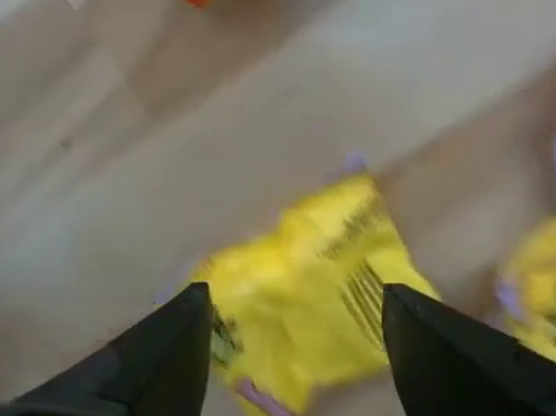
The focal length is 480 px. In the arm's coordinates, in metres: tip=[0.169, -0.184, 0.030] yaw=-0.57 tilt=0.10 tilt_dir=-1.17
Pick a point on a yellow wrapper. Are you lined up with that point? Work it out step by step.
Yellow wrapper: pixel (303, 321)
Where the gripper would land: (284, 251)
Error right in the picture: about 0.005 m
Error up in the picture: about -0.021 m
Picture right, in the arm's axes = (cos(yaw), sin(yaw)) = (cos(-0.57), sin(-0.57)) = (0.842, -0.540)
Picture up, in the arm's axes = (-sin(yaw), cos(yaw)) = (0.540, 0.842)
Move = error right * picture right + error up * picture up = 0.005 * (0.842, -0.540) + (-0.021) * (0.540, 0.842) = (-0.007, -0.020) m
New position = tip + move = (0.169, -0.184) + (-0.007, -0.020) = (0.162, -0.204) m
Length of the move = sqrt((-0.007)^2 + (-0.020)^2) = 0.021 m
Lined up (within 0.02 m)? 0.021 >= 0.02, so no
